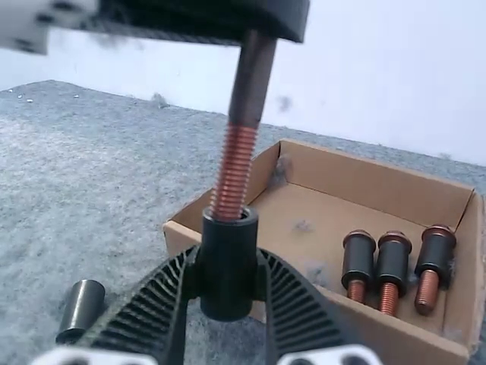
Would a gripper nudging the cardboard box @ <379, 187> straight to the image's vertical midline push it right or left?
left
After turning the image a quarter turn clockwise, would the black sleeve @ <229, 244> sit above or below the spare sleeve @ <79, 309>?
below
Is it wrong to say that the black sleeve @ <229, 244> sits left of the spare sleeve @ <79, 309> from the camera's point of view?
yes
